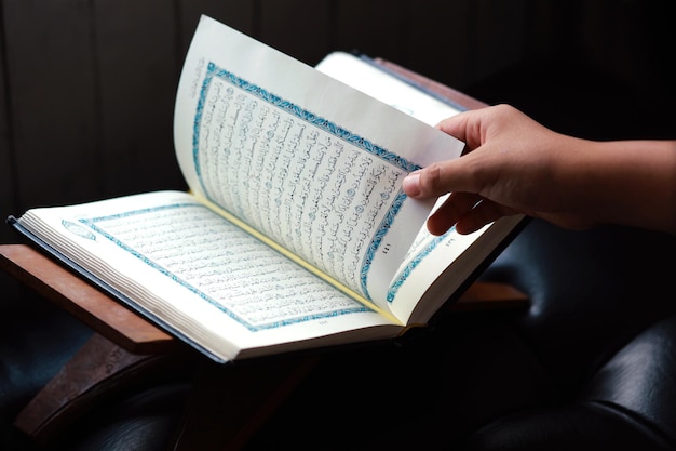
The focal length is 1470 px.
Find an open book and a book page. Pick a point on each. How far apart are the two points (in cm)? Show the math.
Open book: pixel (280, 207), depth ≈ 103.0 cm
Book page: pixel (198, 273), depth ≈ 99.3 cm
Offset in the image plane ≈ 7.0 cm
Depth offset = 103.0 − 99.3 = 3.7 cm
Total distance = √(offset in the image plane² + depth offset²) = √(7.0² + 3.7²) = 7.9 cm
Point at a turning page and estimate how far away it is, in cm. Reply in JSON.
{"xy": [301, 157], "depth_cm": 100.3}
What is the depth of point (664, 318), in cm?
114.8
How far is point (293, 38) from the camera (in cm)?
143.7
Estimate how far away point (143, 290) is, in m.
0.951
